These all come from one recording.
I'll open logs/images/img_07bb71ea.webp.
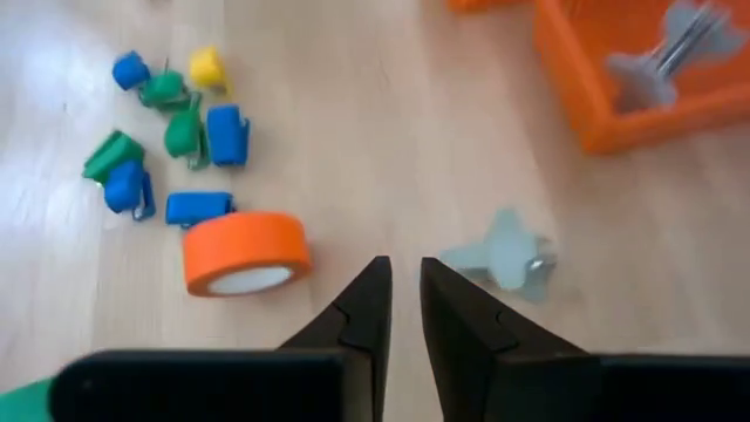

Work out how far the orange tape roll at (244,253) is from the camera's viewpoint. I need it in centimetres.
17 cm.

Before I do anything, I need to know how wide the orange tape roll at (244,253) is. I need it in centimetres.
6 cm.

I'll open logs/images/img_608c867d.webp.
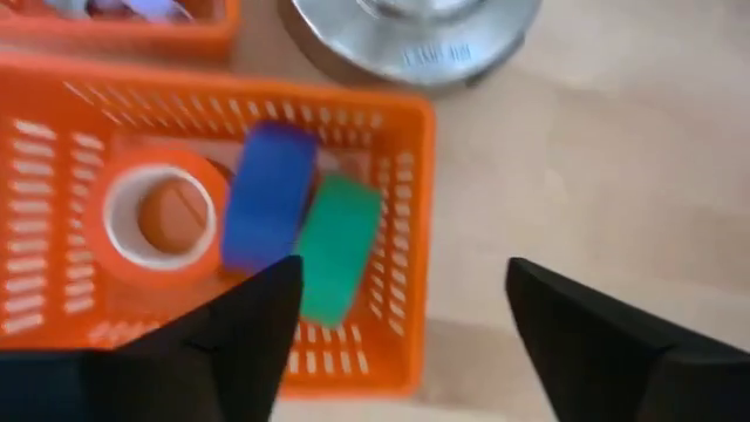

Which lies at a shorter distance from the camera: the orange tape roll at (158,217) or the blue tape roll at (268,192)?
The blue tape roll.

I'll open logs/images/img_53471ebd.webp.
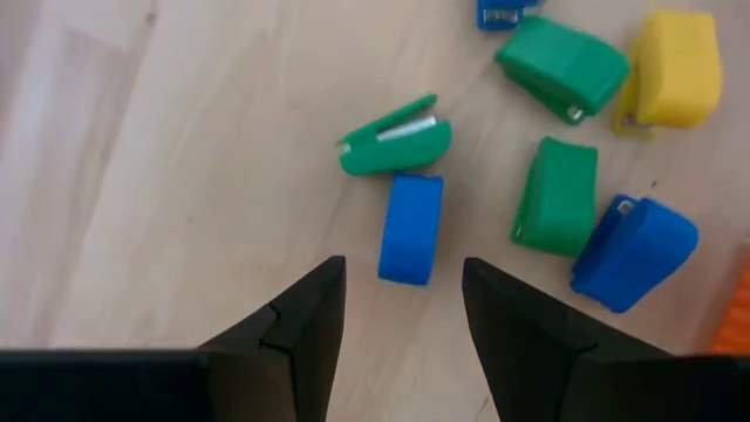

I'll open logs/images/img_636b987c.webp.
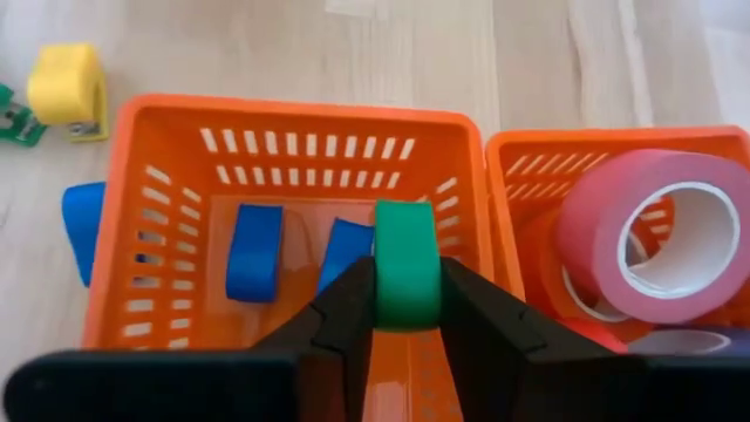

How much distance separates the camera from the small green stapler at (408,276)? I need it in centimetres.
10 cm.

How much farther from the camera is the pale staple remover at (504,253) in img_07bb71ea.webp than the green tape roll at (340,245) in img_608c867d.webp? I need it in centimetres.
5 cm.

